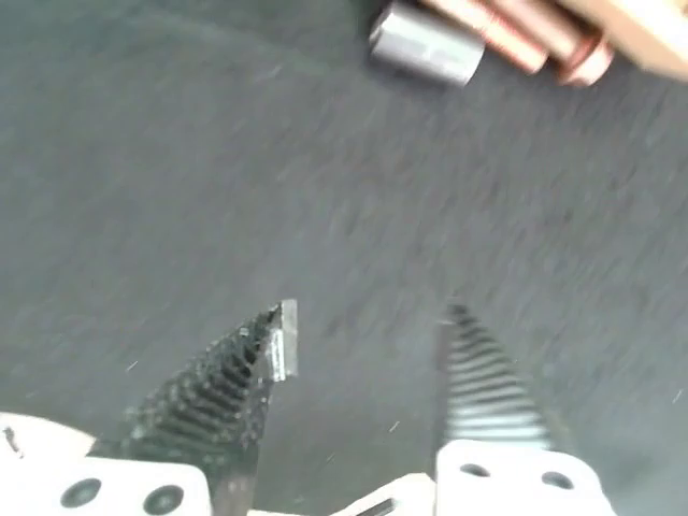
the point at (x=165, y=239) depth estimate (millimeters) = 184
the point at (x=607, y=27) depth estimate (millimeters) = 152
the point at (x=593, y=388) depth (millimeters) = 219
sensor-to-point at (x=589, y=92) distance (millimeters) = 163
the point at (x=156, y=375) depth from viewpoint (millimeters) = 211
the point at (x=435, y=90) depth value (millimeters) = 162
